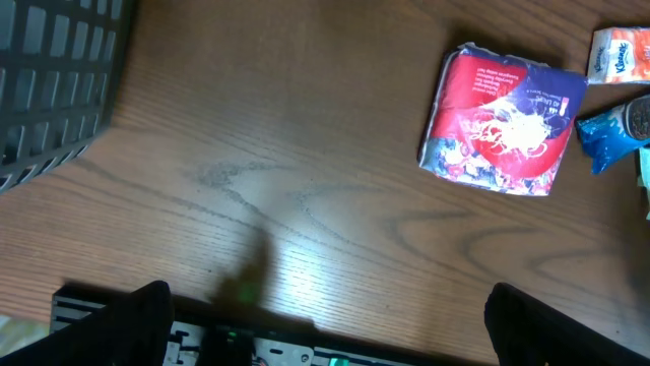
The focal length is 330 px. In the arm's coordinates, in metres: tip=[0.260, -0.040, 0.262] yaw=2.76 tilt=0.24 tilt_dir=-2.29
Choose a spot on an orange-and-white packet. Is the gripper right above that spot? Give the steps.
Orange-and-white packet: pixel (620, 57)
Where the gripper would land: (307, 156)
Gap right in the picture ≈ 0.307 m
Gap up in the picture ≈ 0.104 m
Picture right, in the arm's axes = (cos(yaw), sin(yaw)) = (cos(2.76), sin(2.76)) = (-0.928, 0.372)
Picture up, in the arm's axes = (-sin(yaw), cos(yaw)) = (-0.372, -0.928)
Move = gap right × picture right + gap up × picture up = 0.307 × (-0.928, 0.372) + 0.104 × (-0.372, -0.928) = (-0.324, 0.018) m
Target = tip + move = (0.260, -0.040) + (-0.324, 0.018) = (-0.064, -0.022) m
Length of the move = √((-0.324)² + 0.018²) = 0.324 m
Lined up (within 0.02 m)? 0.324 ≥ 0.02, so no
